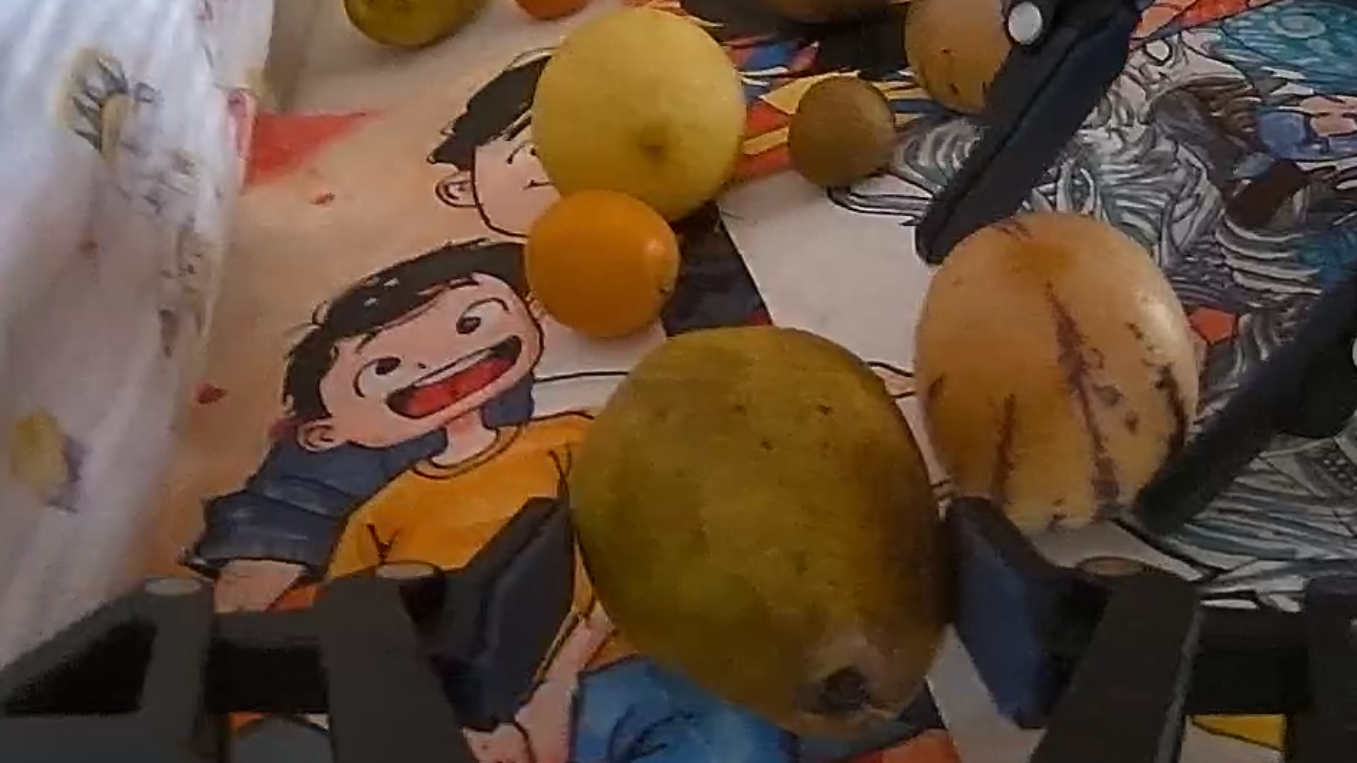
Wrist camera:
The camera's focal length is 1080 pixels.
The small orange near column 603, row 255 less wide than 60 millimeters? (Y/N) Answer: Y
